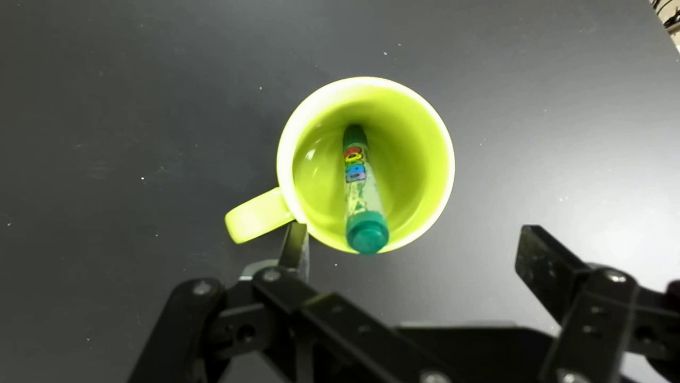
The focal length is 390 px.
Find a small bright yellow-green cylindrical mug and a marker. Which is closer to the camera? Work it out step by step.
Small bright yellow-green cylindrical mug: at (369, 101), depth ~ 20.7 cm
Marker: at (364, 214), depth ~ 17.2 cm
Comparison: 17.2 < 20.7
Answer: marker
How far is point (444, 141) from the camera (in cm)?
18.7
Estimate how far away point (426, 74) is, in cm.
29.4
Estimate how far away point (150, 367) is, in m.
0.081
